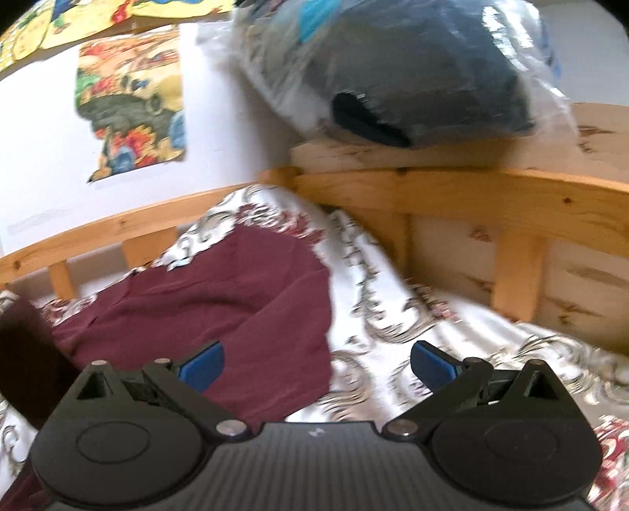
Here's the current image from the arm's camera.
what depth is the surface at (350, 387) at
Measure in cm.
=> 23.1 cm.
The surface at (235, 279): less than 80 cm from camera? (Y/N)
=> Y.
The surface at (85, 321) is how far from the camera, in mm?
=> 343 mm.
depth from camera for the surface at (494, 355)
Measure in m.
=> 0.215 m.
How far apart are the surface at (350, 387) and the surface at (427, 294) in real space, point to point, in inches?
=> 5.4 in.
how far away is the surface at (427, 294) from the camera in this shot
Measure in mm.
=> 303 mm.
